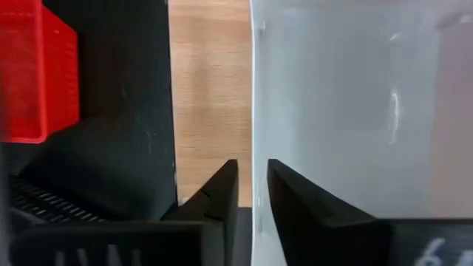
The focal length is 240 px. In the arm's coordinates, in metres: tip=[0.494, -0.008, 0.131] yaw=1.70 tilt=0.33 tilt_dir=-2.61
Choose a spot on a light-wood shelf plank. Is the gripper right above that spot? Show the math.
Light-wood shelf plank: at (211, 88)
Spot straight below the gripper: (263, 151)
Offset right in the picture: about -0.041 m
Offset up in the picture: about 0.049 m
Picture right, in the arm's axes = (cos(yaw), sin(yaw)) = (cos(1.70), sin(1.70)) = (-0.129, 0.992)
Picture up, in the arm's axes = (-sin(yaw), cos(yaw)) = (-0.992, -0.129)
Move = offset right * picture right + offset up * picture up = -0.041 * (-0.129, 0.992) + 0.049 * (-0.992, -0.129) = (-0.043, -0.047) m
Target = tip + move = (0.494, -0.008) + (-0.043, -0.047) = (0.451, -0.055) m
Distance to move = sqrt((-0.043)^2 + (-0.047)^2) = 0.064 m
Lined up (within 0.02 m)? 0.064 >= 0.02, so no
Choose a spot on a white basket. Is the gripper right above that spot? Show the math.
White basket: at (355, 111)
Spot straight below the gripper: (263, 151)
Offset right in the picture: about 0.068 m
Offset up in the picture: about 0.032 m
Picture right, in the arm's axes = (cos(yaw), sin(yaw)) = (cos(1.70), sin(1.70)) = (-0.129, 0.992)
Picture up, in the arm's axes = (-sin(yaw), cos(yaw)) = (-0.992, -0.129)
Move = offset right * picture right + offset up * picture up = 0.068 * (-0.129, 0.992) + 0.032 * (-0.992, -0.129) = (-0.041, 0.063) m
Target = tip + move = (0.494, -0.008) + (-0.041, 0.063) = (0.453, 0.055) m
Distance to move = sqrt((-0.041)^2 + 0.063^2) = 0.075 m
Lined up (within 0.02 m)? 0.075 >= 0.02, so no
